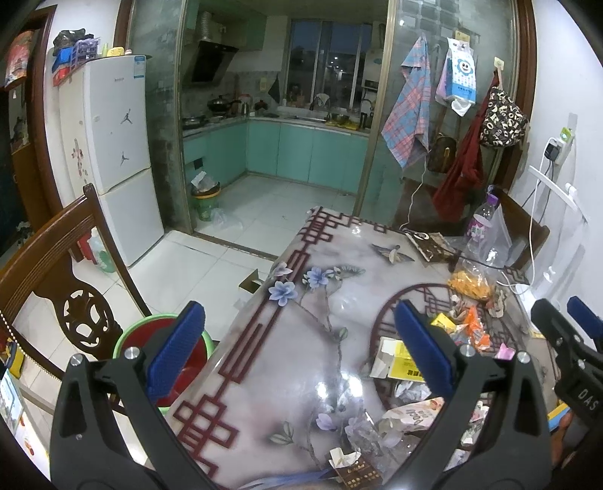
[INFO] sensor-to-spot at (265,372) distance (inches): 12.8
[INFO] camera depth of the spot at (193,92) (inches): 80.8
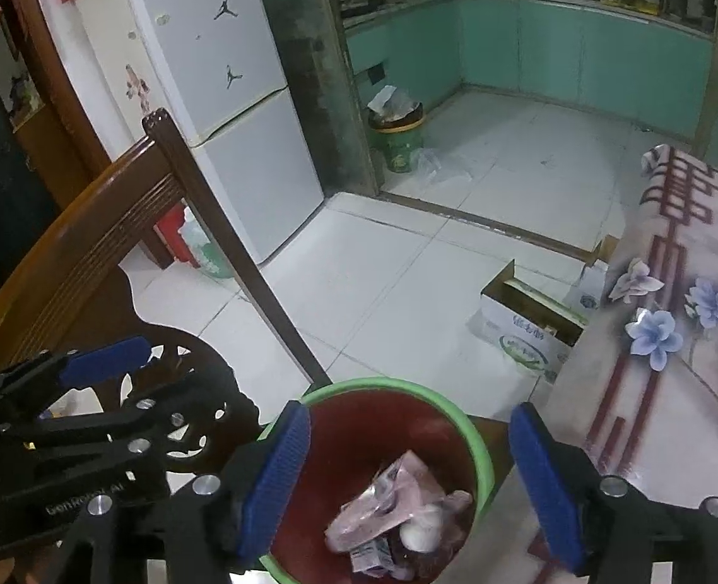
[INFO] sensor-to-spot at (300,414) distance (inches): 4.4
[INFO] camera depth of the spot at (570,112) (inches): 79.0
